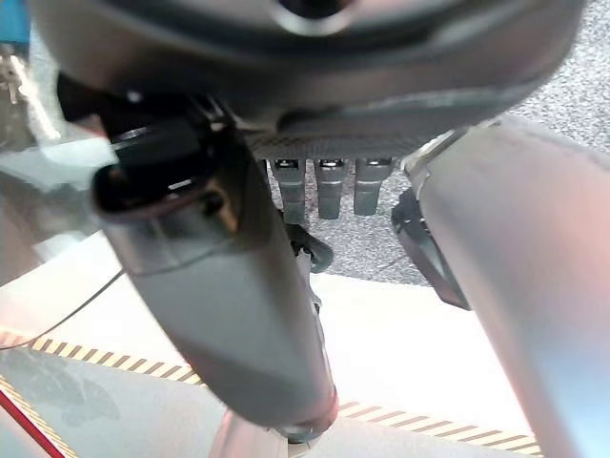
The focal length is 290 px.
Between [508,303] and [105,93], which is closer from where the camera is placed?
[105,93]

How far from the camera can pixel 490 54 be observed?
47 millimetres

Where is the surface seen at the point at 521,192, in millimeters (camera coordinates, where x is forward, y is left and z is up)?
(145, -110, 22)

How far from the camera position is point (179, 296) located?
0.067 metres

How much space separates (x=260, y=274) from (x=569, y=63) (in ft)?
1.855

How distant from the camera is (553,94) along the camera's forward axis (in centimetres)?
42.1

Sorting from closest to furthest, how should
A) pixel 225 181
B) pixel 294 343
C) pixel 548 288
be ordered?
pixel 225 181 → pixel 294 343 → pixel 548 288

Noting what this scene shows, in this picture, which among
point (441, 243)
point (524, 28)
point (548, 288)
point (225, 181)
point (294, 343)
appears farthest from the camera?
point (441, 243)

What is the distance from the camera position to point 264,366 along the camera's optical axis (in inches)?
3.39

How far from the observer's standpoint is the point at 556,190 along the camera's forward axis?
0.445 feet

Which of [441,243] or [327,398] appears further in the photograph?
[441,243]

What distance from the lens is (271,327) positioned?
0.082m

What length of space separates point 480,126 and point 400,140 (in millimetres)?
157

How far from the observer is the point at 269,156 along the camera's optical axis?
88 mm

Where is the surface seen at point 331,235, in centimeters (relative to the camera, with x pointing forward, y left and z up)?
(59.6, -5.9, 0.4)

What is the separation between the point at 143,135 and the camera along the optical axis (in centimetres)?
5.6

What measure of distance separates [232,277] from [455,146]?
0.576 feet

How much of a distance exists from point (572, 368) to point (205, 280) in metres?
0.122

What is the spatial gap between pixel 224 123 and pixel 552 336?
13.1 cm

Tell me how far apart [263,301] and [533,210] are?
0.445 feet

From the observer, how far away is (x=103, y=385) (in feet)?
3.429

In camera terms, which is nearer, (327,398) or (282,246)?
(282,246)

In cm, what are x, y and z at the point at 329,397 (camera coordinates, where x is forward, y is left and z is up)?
(11.8, -1.1, -6.5)
